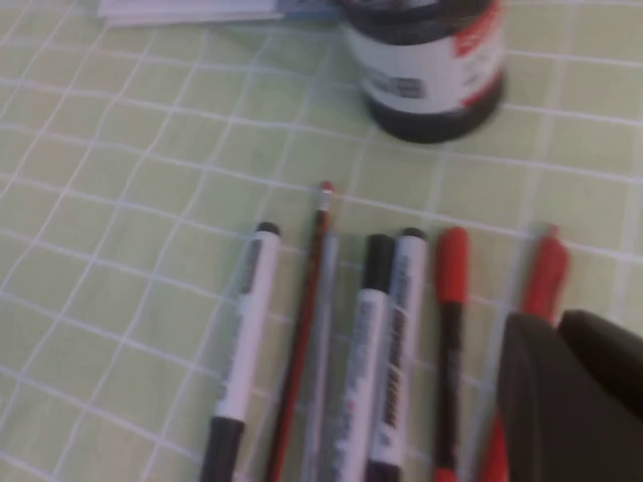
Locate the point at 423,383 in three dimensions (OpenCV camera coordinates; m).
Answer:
(0.053, 0.066, 0.295)

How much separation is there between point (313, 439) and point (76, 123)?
0.990 feet

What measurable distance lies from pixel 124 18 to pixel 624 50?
34.9cm

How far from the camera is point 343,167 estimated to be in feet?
1.210

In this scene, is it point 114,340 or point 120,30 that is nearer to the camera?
point 114,340

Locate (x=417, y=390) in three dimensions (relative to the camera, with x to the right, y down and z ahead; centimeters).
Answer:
(5.0, 6.9, 29.4)

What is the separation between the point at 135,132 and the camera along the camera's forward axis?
43.3 cm

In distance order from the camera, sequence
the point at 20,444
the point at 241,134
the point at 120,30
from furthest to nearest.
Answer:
the point at 120,30 → the point at 241,134 → the point at 20,444

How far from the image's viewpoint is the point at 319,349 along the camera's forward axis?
31.3 centimetres

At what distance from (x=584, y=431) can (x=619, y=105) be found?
31.4 cm

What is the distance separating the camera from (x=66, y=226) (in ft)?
1.333

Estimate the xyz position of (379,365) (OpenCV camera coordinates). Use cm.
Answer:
(3.2, 5.7, 29.3)

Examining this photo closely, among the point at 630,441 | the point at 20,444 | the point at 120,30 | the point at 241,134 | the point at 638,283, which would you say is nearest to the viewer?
the point at 630,441

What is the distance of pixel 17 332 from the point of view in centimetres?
37.4

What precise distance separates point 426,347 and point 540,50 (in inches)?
7.84

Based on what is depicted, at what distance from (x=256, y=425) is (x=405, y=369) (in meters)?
0.081

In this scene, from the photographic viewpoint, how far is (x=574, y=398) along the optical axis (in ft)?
0.269

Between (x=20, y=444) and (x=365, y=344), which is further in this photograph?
(x=20, y=444)

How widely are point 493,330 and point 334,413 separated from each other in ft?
0.289

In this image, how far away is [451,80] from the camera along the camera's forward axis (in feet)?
1.023

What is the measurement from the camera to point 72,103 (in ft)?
1.524

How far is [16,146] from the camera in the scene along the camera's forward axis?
1.507ft

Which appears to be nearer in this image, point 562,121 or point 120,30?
point 562,121
